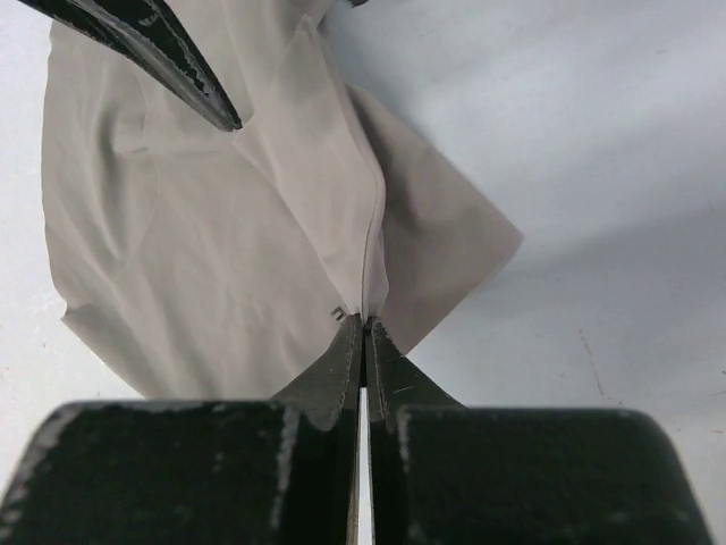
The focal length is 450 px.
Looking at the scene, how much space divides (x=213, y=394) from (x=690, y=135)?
222 mm

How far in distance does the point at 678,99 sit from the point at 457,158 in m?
0.075

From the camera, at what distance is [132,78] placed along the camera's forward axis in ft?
0.654

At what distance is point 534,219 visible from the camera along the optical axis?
0.542 ft

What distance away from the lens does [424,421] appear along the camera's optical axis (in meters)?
0.034

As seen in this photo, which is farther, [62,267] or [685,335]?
[62,267]

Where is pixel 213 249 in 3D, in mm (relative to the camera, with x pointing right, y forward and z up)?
(-71, 202, 12)

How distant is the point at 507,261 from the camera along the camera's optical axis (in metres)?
0.170

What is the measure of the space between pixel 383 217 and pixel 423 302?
1.44 inches

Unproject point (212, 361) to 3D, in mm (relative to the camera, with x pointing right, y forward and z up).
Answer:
(-75, 212, -41)

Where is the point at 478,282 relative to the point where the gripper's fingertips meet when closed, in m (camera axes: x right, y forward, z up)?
(0.043, 0.021, 0.014)

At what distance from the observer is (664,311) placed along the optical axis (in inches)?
6.23

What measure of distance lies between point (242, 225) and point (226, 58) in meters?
0.070

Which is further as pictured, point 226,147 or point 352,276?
point 226,147

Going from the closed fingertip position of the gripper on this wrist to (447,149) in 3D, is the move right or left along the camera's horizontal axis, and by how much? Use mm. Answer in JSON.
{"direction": "right", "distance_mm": 32}

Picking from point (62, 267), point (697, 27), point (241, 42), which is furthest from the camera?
point (62, 267)

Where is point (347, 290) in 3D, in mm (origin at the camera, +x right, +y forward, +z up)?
(-8, 168, -5)

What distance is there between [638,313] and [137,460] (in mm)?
173

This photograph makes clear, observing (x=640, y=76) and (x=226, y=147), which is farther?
(x=226, y=147)

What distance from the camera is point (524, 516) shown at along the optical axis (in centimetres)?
3.0

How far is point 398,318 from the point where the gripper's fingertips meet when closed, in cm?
2.9

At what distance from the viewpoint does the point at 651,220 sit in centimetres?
15.5

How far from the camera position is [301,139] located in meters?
0.171

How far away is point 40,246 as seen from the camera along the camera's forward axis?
23.0 centimetres

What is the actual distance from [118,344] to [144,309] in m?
0.027

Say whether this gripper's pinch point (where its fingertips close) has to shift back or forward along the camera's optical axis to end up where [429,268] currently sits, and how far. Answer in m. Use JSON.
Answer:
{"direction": "forward", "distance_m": 0.021}

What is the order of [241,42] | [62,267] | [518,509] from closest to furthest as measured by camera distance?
[518,509], [241,42], [62,267]
